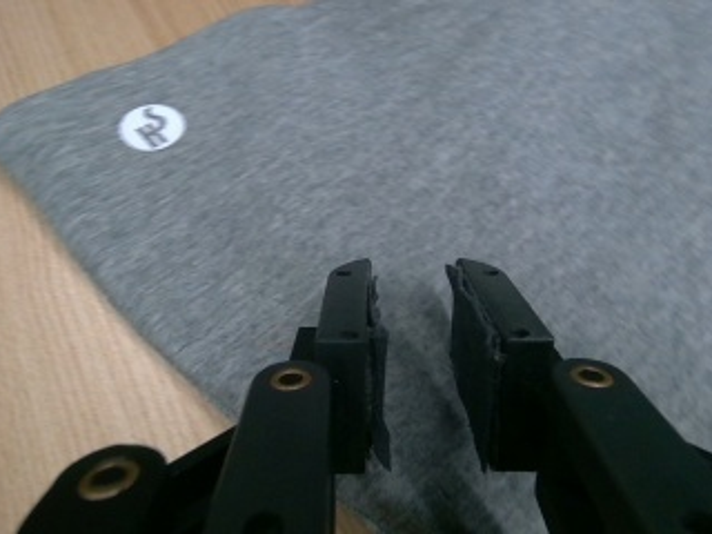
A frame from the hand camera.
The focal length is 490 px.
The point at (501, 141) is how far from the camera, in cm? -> The point at (501, 141) sits about 13.9 cm away.
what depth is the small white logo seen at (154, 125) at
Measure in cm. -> The small white logo seen at (154, 125) sits about 14.5 cm away.
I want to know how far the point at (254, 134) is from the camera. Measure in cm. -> About 14.3 cm.
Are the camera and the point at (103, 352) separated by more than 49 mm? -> Yep.
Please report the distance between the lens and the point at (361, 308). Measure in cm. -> 7.8 cm from the camera.
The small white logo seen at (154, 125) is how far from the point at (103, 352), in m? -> roughly 0.068 m
